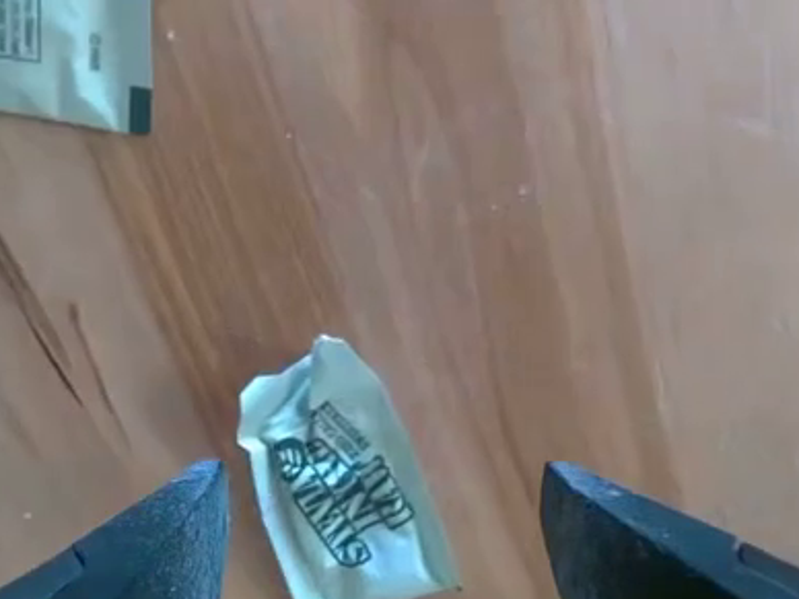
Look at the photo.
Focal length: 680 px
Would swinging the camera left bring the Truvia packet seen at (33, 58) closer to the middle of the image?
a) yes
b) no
a) yes

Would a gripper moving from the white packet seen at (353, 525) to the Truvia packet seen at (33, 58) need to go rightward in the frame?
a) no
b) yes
a) no

